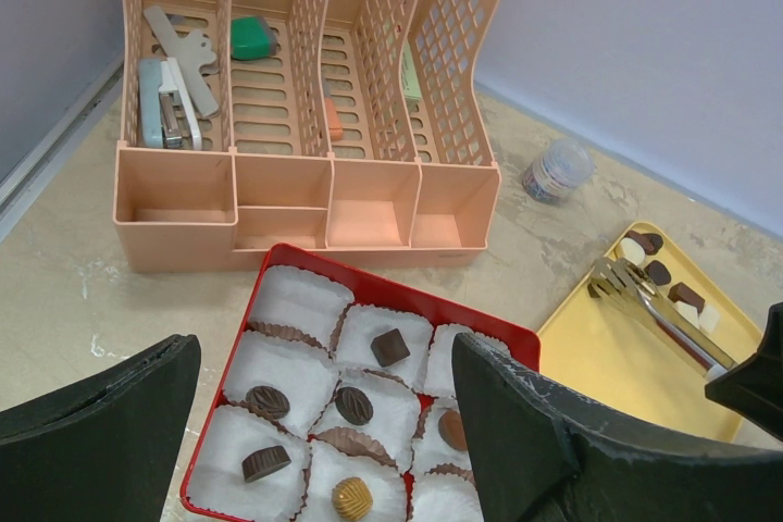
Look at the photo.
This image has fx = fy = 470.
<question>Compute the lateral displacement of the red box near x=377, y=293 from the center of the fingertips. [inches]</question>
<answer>1.3 inches to the right</answer>
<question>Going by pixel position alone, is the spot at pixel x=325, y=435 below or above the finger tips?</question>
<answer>below</answer>
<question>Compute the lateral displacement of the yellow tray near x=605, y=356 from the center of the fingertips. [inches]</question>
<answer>11.0 inches to the right</answer>
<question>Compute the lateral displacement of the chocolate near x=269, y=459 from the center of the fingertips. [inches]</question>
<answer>2.0 inches to the left</answer>
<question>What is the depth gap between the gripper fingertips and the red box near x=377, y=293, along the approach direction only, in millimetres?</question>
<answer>175 millimetres</answer>
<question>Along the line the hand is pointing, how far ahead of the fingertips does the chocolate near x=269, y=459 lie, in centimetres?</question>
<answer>4.5 centimetres</answer>
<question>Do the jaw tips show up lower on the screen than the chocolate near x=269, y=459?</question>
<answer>no</answer>
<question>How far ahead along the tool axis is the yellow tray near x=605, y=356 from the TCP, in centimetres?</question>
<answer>17.8 centimetres</answer>
